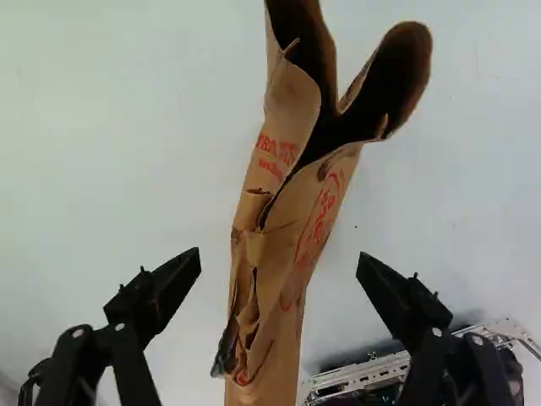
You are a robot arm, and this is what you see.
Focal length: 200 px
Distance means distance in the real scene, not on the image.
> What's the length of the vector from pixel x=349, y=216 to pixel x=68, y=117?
Around 63.7 cm.
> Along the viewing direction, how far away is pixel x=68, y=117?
Around 42.1 cm.
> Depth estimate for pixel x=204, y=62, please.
Around 37.5 cm.
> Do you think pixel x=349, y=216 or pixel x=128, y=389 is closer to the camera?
Pixel x=128, y=389.
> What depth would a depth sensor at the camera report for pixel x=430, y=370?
Around 8.6 cm.
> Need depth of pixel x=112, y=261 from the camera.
Around 52.9 cm.
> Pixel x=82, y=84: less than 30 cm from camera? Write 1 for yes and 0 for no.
0
